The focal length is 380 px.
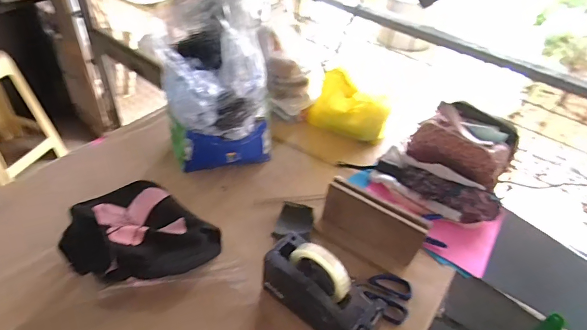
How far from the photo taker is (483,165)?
84.3cm

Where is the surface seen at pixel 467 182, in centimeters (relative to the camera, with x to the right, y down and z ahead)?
(38.7, 4.0, 84.9)

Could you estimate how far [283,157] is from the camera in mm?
956

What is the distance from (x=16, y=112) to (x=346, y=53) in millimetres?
2255

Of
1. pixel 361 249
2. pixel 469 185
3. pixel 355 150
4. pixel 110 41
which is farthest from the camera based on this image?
pixel 110 41

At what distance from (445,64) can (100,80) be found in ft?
6.549

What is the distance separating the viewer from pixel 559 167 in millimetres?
999

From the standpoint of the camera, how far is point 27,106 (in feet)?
6.864

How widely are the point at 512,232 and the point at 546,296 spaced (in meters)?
0.217

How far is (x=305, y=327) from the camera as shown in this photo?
63.4cm

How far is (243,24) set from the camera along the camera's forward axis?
66.5cm

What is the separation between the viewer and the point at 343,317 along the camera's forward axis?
587 millimetres

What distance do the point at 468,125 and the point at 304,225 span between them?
457mm

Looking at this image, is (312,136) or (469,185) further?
(312,136)

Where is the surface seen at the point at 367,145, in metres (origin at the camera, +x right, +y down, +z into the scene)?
(0.208, -0.055, 1.072)

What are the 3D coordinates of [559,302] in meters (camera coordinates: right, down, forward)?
(0.736, 0.380, 1.059)

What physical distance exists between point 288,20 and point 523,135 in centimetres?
73.1

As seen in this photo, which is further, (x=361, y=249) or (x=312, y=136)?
(x=312, y=136)

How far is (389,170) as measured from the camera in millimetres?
929

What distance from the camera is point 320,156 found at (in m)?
1.057

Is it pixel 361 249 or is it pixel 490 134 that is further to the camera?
pixel 490 134

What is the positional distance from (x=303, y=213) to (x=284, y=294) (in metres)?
0.200

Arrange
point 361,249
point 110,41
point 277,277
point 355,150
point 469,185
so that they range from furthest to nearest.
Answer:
point 110,41 → point 355,150 → point 469,185 → point 361,249 → point 277,277
